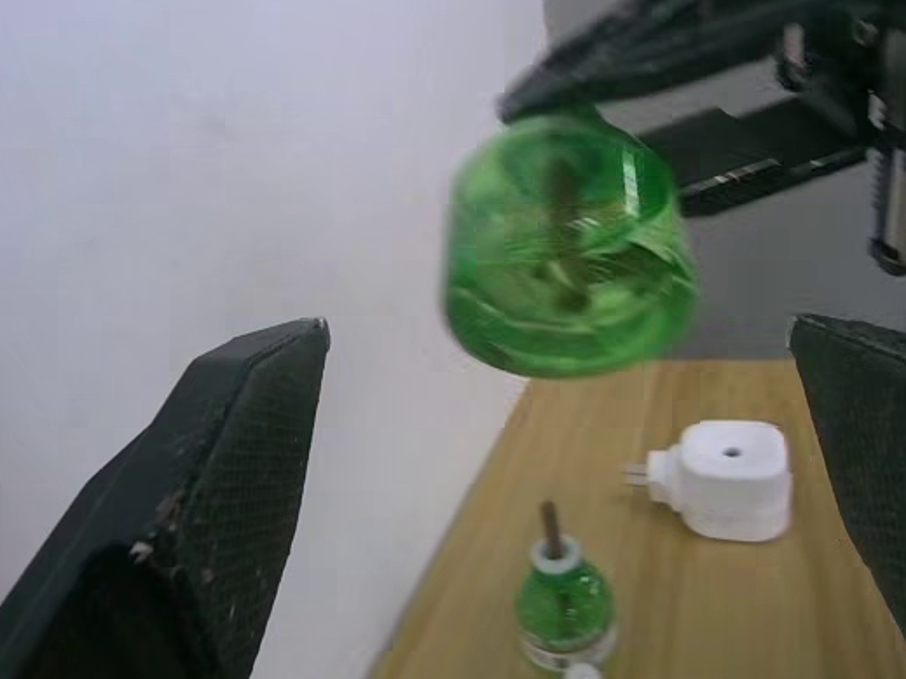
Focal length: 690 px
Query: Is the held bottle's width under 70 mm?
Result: yes
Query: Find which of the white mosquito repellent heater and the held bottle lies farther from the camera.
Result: The white mosquito repellent heater is farther.
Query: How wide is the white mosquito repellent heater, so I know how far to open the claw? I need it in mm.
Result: I'd estimate 89 mm.
